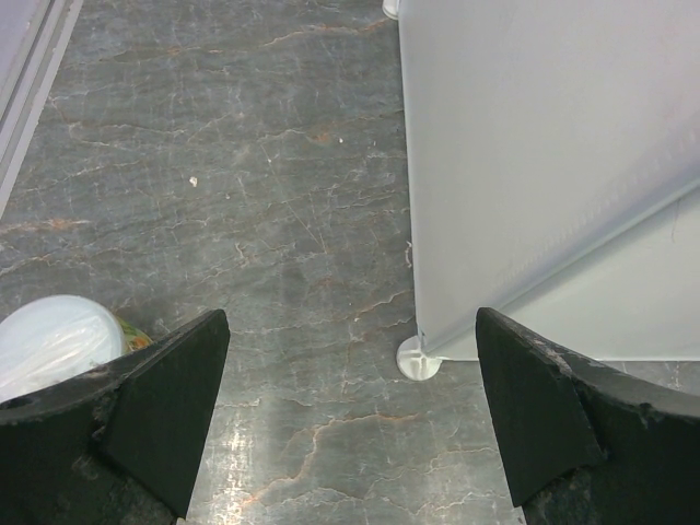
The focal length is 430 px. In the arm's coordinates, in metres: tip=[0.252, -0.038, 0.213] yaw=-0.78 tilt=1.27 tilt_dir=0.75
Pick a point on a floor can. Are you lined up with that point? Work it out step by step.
Floor can: pixel (50, 340)
Going straight down, the gripper lands at: (324, 384)
Gap right in the picture ≈ -0.163 m
Gap up in the picture ≈ 0.014 m
Picture right, in the arm's axes = (cos(yaw), sin(yaw)) = (cos(-0.78), sin(-0.78)) = (0.711, -0.703)
Picture up, in the arm's axes = (-sin(yaw), cos(yaw)) = (0.703, 0.711)
Move = gap right * picture right + gap up * picture up = -0.163 * (0.711, -0.703) + 0.014 * (0.703, 0.711) = (-0.106, 0.125) m
Target = tip + move = (0.252, -0.038) + (-0.106, 0.125) = (0.146, 0.087) m
Distance to move = sqrt((-0.106)^2 + 0.125^2) = 0.164 m
Lined up (within 0.02 m)? 0.164 >= 0.02, so no
